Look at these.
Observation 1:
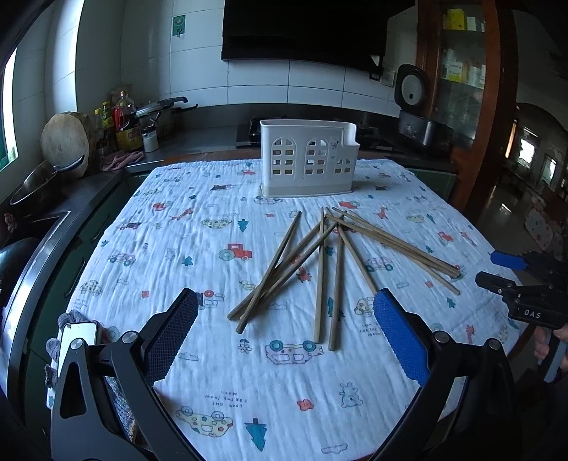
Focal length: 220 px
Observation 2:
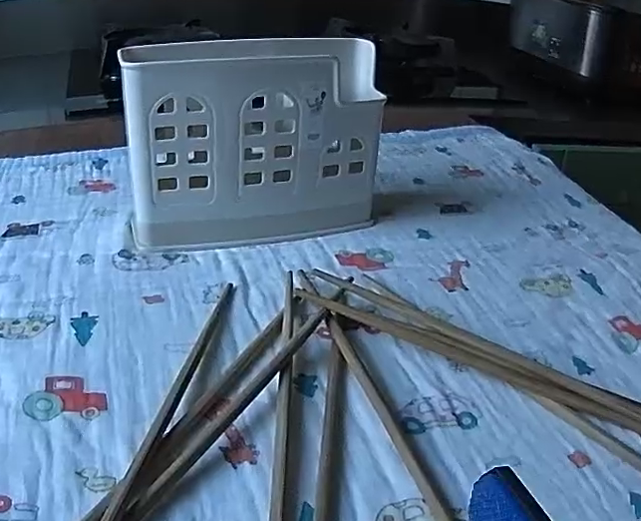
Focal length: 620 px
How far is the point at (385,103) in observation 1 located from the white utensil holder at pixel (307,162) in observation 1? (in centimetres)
118.0 centimeters
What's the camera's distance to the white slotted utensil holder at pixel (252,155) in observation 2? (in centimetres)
43.5 centimeters
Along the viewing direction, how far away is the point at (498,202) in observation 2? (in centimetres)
58.4 centimeters
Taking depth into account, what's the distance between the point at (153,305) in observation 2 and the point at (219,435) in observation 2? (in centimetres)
12.4 centimeters
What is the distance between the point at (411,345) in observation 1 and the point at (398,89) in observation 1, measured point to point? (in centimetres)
134.0 centimeters
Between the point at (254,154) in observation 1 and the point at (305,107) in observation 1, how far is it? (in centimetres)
66.5 centimeters
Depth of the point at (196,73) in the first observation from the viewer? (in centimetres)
88.1 centimeters
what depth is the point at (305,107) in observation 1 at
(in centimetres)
109.7 centimeters
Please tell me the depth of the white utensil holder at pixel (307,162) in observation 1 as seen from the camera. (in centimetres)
39.9 centimeters
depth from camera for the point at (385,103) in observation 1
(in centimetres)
114.3 centimeters
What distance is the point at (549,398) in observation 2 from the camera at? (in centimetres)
33.4 centimeters
